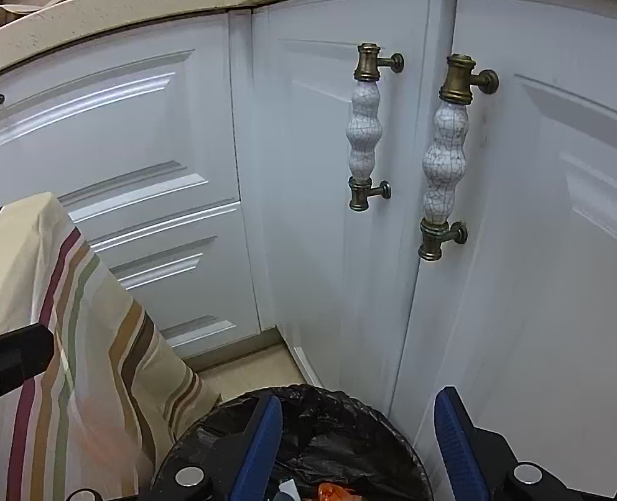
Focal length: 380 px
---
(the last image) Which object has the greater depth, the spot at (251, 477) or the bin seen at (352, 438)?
The bin seen at (352, 438)
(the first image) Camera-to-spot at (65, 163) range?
About 470 millimeters
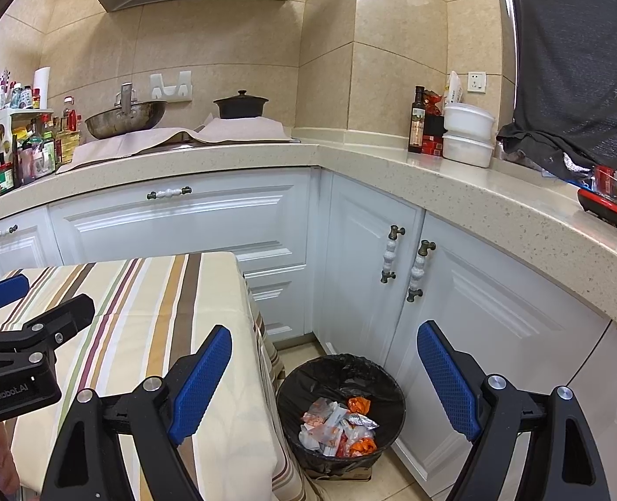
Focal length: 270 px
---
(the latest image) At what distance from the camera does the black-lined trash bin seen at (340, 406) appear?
About 499 millimeters
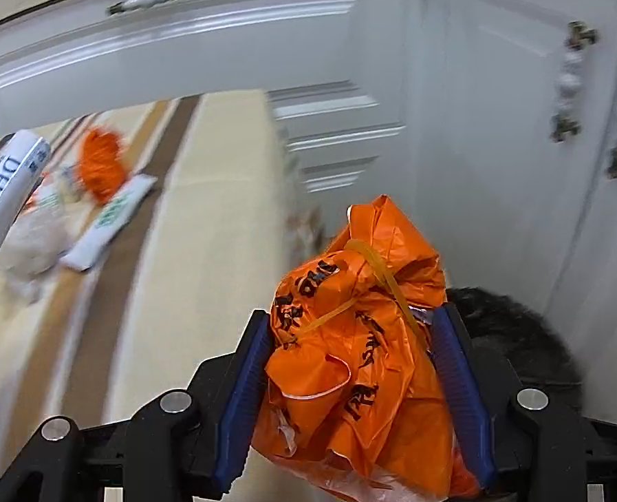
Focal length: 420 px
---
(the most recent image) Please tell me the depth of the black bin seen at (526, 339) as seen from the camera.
About 461 millimeters
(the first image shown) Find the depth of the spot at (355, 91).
About 224 millimeters
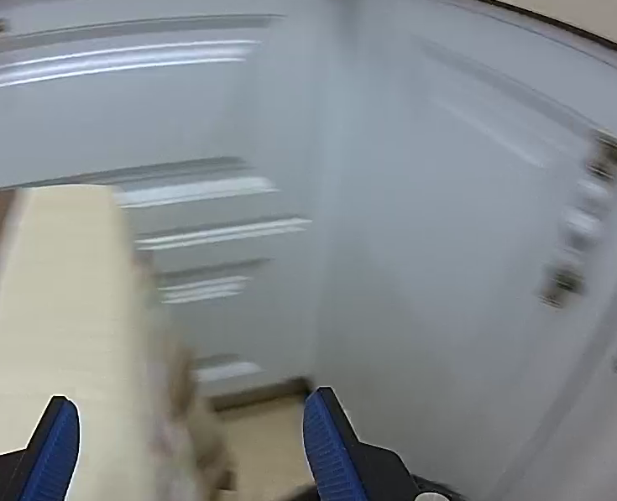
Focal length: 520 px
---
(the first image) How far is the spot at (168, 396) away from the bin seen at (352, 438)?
About 277 millimeters
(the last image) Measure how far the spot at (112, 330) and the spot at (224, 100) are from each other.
About 360 millimeters
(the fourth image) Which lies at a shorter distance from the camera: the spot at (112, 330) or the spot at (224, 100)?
The spot at (112, 330)
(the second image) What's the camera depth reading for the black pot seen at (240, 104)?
About 791 millimeters
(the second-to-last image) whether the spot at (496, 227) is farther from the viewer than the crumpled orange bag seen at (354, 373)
Yep
